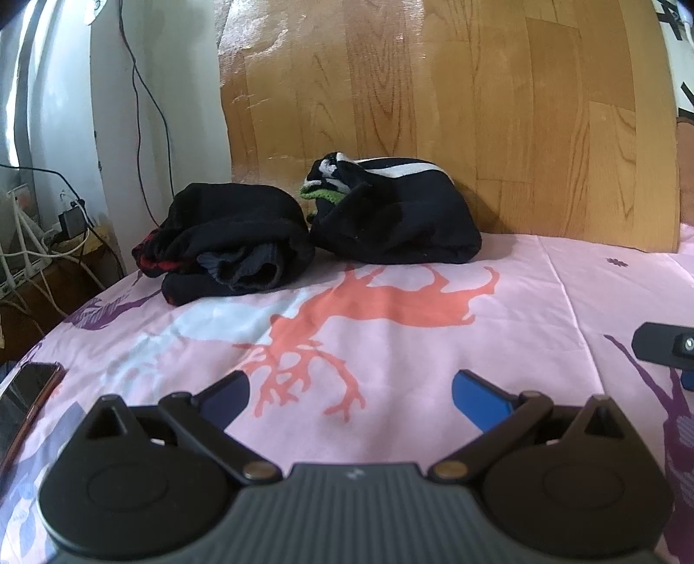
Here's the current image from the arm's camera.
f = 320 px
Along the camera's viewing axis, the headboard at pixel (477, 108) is 36.1 cm out.
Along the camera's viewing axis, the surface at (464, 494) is 4.9 cm out.
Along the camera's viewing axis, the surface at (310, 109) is 42.1 cm out.
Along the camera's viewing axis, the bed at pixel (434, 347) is 21.0 cm out.
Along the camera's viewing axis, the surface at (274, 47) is 37.2 cm out.
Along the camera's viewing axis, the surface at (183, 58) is 39.2 cm out.
